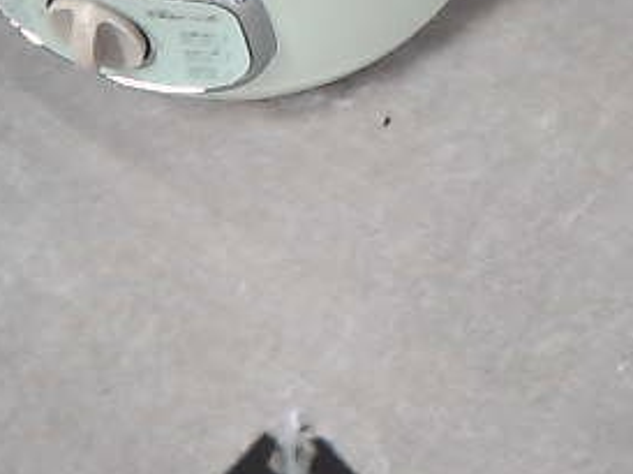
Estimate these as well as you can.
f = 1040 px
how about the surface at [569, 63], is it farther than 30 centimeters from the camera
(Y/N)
Y
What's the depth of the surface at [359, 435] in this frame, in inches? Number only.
16.7
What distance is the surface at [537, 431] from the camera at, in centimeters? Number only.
42.4
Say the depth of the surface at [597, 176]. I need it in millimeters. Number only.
456
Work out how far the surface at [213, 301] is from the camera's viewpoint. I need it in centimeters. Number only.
44.3
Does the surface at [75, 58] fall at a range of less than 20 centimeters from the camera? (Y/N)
N
